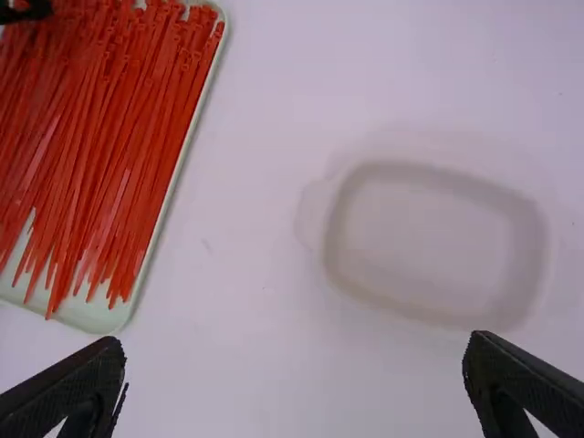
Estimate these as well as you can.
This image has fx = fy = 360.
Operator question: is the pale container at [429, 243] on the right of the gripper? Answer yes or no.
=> yes
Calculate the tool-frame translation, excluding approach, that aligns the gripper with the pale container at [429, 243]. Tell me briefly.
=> Go 128 millimetres to the right and 93 millimetres down.
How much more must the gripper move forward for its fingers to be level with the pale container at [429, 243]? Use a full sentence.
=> In the gripper's forward direction, the gap from the tips to the pale container at [429, 243] measures 228 millimetres.
